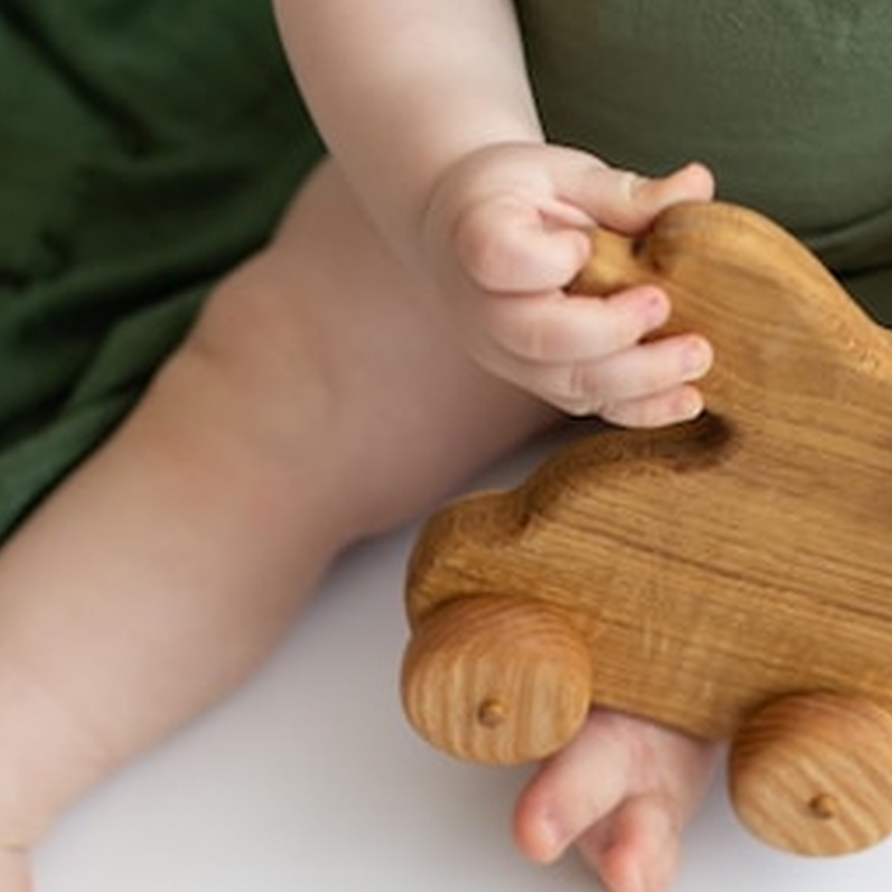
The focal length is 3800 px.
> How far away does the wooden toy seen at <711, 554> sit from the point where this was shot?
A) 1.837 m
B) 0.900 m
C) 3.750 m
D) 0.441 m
B
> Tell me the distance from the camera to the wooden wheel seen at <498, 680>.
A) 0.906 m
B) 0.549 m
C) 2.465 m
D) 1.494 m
A
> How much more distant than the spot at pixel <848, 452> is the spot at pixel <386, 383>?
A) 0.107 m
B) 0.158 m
B
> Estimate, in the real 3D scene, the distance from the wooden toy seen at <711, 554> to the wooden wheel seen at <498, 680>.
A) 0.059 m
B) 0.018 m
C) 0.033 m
A
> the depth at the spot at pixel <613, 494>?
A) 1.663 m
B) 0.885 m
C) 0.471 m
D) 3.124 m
B
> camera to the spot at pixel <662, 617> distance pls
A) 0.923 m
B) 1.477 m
A
